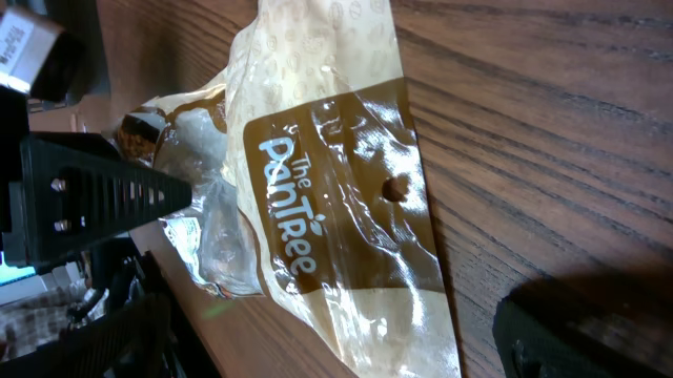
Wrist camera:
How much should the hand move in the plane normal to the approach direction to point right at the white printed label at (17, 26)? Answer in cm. 16.3 centimeters left, 7.4 centimeters up
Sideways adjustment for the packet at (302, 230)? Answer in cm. 1.2 centimeters left
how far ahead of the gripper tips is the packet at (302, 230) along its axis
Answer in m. about 0.037 meters
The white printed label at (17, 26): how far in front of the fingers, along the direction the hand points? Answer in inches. about 4.7 inches
